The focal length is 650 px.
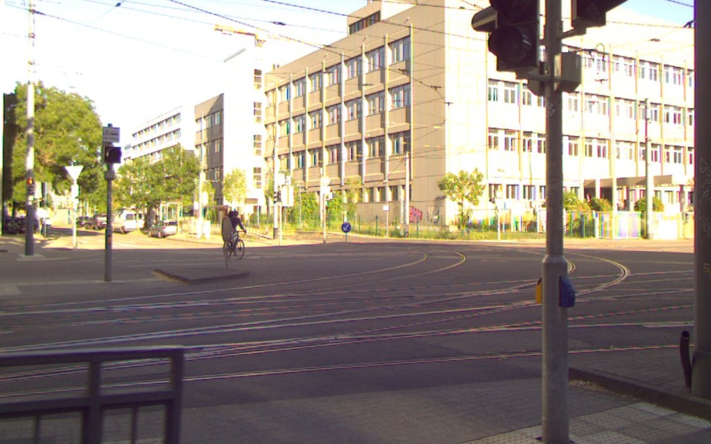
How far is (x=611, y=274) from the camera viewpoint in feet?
55.1

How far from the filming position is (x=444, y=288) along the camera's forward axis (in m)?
13.0

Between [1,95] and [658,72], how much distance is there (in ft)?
232

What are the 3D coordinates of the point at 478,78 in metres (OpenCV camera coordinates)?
(11.84, -13.43, 64.01)

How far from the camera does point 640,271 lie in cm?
1718

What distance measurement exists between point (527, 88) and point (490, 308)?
6371mm

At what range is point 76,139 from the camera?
43.9 m

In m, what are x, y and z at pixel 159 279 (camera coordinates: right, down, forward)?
(-4.34, 1.22, 14.28)

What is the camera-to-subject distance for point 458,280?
1480 cm

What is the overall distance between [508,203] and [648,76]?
115 feet

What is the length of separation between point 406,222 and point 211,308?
44.1 metres

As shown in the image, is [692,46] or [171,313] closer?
[692,46]

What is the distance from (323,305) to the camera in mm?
10453

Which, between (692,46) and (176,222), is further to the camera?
(176,222)

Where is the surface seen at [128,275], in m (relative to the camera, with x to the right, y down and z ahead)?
(-5.36, 1.22, 15.24)

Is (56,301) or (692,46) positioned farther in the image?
(56,301)

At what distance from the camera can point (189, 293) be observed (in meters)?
12.0

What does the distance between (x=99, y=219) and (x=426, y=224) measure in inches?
1539

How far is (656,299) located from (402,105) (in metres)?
56.8

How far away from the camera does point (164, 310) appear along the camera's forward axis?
9.88 meters

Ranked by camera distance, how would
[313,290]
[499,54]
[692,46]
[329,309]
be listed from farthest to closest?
[313,290] > [329,309] > [692,46] > [499,54]

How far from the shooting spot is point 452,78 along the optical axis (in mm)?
62300

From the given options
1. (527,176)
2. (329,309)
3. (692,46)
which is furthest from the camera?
(527,176)
